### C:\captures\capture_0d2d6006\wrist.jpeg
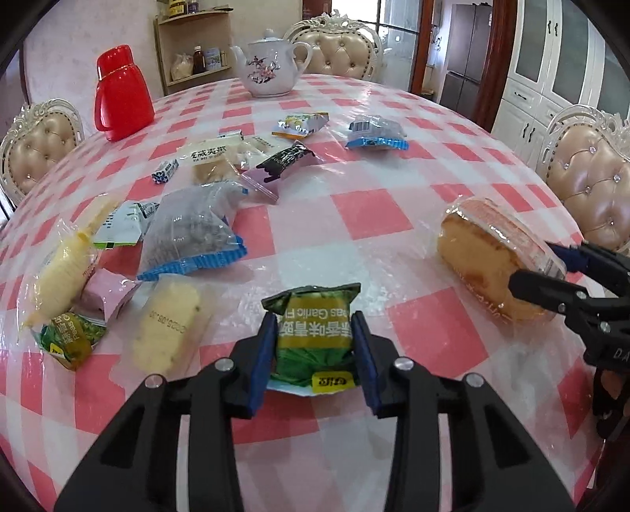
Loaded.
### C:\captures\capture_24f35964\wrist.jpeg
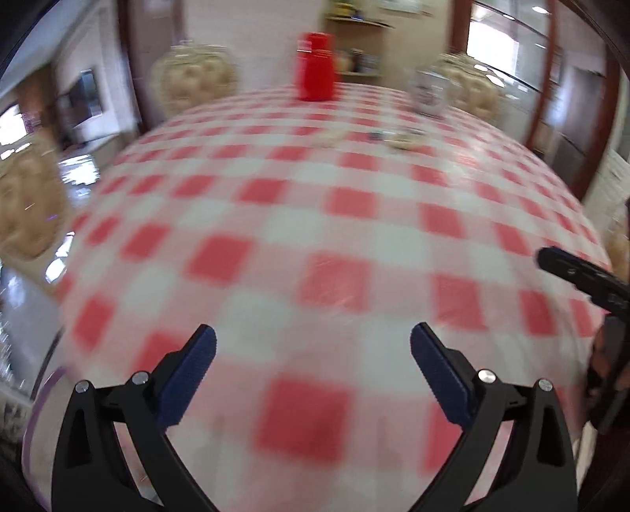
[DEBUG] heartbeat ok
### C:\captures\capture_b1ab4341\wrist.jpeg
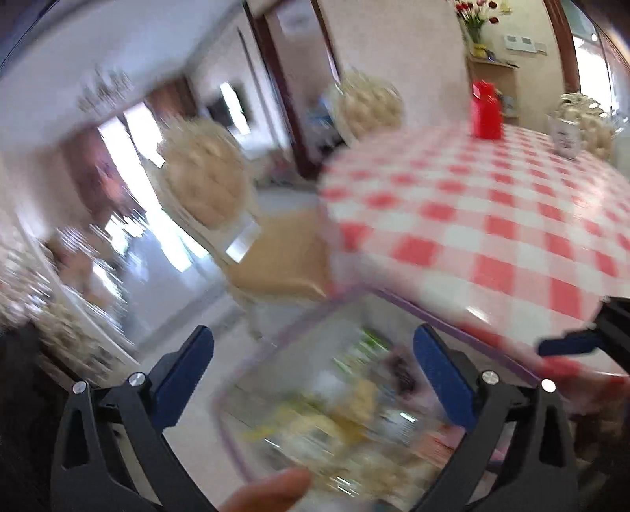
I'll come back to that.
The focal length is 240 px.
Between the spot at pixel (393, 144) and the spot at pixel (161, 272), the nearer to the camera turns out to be the spot at pixel (393, 144).
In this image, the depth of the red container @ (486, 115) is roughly 595mm.
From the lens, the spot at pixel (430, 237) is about 324mm away.
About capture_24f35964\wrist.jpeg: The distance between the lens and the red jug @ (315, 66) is 546mm.
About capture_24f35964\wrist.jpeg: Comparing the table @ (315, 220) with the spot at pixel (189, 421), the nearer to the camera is the spot at pixel (189, 421).
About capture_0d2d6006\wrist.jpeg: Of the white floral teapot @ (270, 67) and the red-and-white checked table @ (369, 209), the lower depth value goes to the red-and-white checked table.
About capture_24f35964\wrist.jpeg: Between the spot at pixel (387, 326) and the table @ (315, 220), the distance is 133mm.
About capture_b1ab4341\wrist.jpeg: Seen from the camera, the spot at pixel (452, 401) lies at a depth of 66mm.
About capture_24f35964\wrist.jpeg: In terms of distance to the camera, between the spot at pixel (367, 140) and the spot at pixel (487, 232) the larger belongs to the spot at pixel (367, 140).
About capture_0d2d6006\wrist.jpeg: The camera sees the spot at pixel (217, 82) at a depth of 683mm.
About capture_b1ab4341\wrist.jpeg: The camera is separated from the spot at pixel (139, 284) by 2088mm.
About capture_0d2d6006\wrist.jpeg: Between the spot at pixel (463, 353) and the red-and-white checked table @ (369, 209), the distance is 135mm.
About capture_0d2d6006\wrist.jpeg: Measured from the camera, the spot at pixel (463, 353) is 119mm away.
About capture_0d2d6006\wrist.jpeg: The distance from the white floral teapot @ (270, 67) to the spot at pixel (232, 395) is 553mm.
